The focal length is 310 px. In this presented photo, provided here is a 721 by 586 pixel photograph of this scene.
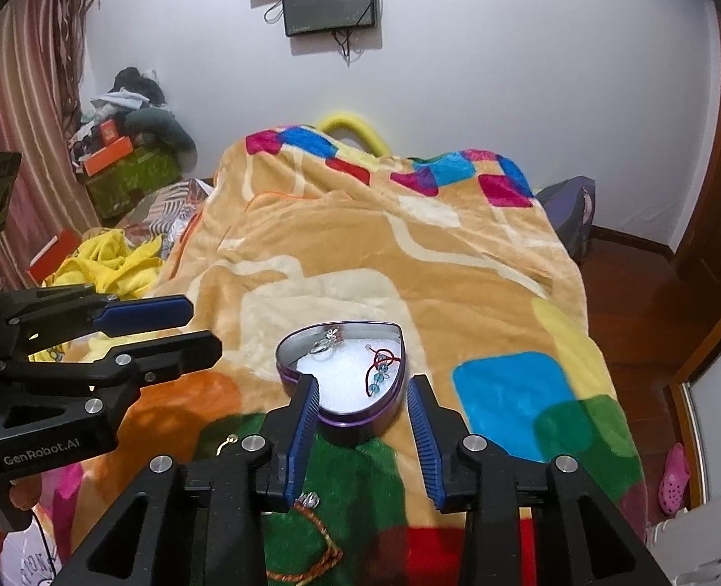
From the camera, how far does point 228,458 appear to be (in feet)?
0.221

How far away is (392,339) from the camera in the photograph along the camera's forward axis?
24.6 cm

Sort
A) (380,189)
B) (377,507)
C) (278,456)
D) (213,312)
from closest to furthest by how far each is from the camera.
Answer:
(278,456), (377,507), (213,312), (380,189)

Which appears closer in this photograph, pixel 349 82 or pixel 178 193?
pixel 178 193

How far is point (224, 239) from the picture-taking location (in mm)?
539

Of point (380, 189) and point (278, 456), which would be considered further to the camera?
point (380, 189)

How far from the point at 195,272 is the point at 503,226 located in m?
0.550

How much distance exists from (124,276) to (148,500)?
621 mm

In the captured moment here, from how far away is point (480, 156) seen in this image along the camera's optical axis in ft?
2.234

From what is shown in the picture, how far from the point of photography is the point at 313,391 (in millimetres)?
111

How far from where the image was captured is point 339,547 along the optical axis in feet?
0.464

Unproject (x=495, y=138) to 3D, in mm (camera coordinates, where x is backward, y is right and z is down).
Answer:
(-1251, 636, -737)

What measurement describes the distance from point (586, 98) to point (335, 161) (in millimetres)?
1307

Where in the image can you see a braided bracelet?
[314,554]

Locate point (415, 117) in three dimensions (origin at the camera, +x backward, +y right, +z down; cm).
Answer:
(-127.3, 25.3, -81.8)

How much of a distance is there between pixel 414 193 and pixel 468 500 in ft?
2.193

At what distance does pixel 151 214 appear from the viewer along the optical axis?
98.5 cm

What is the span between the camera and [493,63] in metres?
0.998
